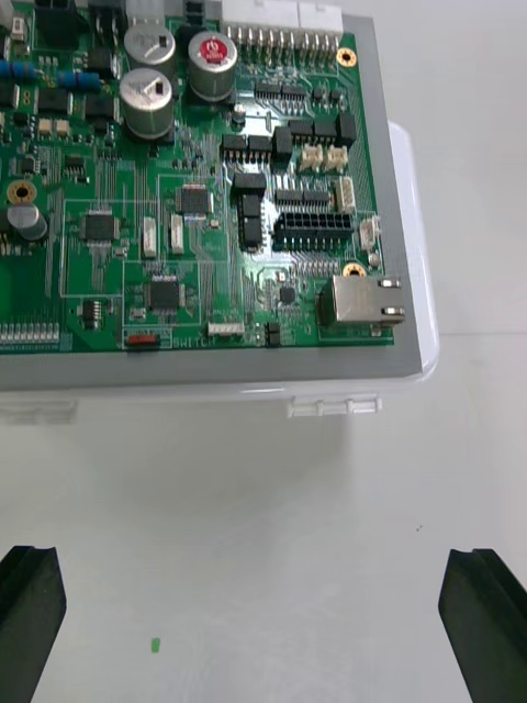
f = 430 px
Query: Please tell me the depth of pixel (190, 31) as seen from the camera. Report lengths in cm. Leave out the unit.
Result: 15.8
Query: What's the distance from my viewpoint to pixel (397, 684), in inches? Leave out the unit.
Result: 11.1
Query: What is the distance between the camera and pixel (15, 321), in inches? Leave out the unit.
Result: 5.5
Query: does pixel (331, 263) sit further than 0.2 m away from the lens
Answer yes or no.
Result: no
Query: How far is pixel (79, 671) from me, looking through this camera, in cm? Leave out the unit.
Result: 25.6
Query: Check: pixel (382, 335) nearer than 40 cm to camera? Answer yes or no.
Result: yes
